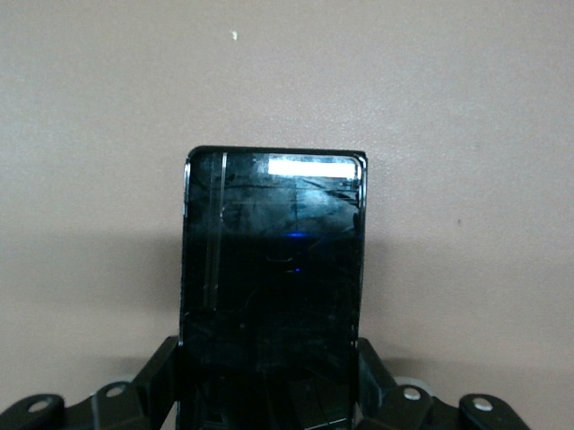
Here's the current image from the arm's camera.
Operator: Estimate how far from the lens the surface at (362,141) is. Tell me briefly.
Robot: Looking through the camera, the surface at (362,141) is about 14.1 cm away.
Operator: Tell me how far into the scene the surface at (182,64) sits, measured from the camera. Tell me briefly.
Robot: In this image, the depth of the surface at (182,64) is roughly 14.2 cm.
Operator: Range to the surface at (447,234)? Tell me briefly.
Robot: The depth of the surface at (447,234) is 14.1 cm.
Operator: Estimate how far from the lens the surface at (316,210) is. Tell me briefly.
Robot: The distance from the camera to the surface at (316,210) is 12.7 cm.
